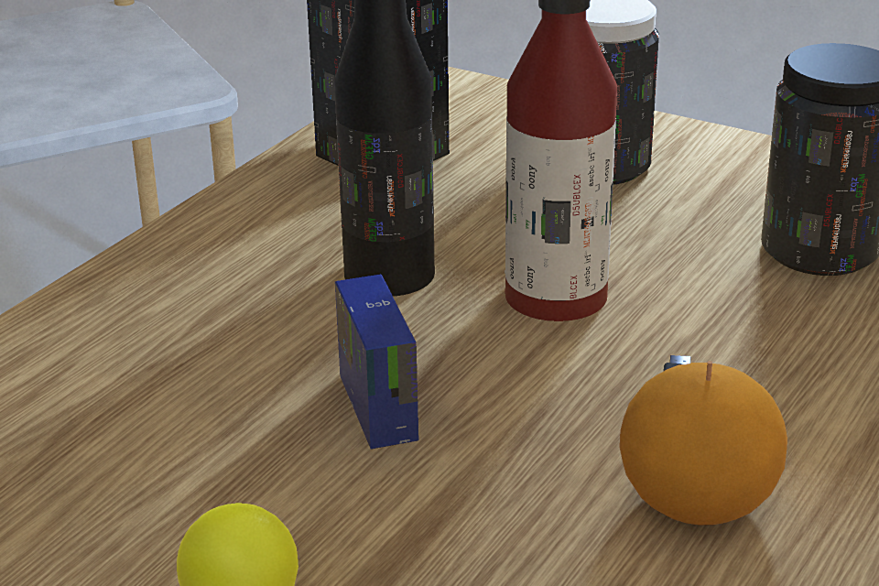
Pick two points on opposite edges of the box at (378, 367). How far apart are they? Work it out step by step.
True span ≈ 9.9 cm
Edge pixels: (373, 276), (383, 446)
Span in the image = sqrt((383 - 373)^2 + (446 - 276)^2) = 170 px
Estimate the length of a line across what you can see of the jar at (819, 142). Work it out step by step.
True span ≈ 14.8 cm
Edge pixels: (819, 44), (819, 275)
Span in the image = 275 - 44 = 231 px
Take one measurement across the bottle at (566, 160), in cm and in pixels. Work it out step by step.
True span ≈ 6.4 cm
Edge pixels: (507, 160), (614, 161)
Span in the image = sqrt((614 - 507)^2 + (161 - 160)^2) = 107 px
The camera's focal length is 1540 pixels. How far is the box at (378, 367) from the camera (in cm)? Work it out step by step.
Depth = focal length * true span / span in the image = 1540 * 9.9 / 170 = 89.7 cm
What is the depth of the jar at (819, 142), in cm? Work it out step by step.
Depth = focal length * true span / span in the image = 1540 * 14.8 / 231 = 98.7 cm
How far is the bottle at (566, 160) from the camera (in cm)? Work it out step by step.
Depth = focal length * true span / span in the image = 1540 * 6.4 / 107 = 92.1 cm
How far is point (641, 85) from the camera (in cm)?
109.2
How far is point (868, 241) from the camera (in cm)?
99.8
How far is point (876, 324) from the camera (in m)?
0.96
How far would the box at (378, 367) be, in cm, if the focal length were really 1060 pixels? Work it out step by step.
Depth = focal length * true span / span in the image = 1060 * 9.9 / 170 = 61.7 cm
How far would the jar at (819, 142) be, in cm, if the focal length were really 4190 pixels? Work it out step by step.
Depth = focal length * true span / span in the image = 4190 * 14.8 / 231 = 268.5 cm
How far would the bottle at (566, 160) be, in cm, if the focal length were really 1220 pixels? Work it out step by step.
Depth = focal length * true span / span in the image = 1220 * 6.4 / 107 = 73.0 cm
